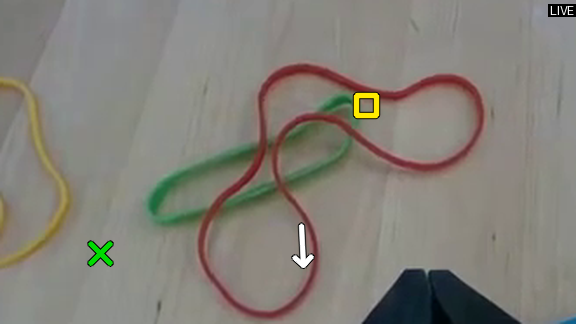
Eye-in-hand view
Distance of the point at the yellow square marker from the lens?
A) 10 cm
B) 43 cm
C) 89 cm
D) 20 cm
D
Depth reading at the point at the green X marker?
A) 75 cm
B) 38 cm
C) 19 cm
C
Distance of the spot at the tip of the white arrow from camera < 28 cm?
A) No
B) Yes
B
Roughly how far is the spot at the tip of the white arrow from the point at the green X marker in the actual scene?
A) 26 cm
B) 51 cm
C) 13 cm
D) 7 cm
D
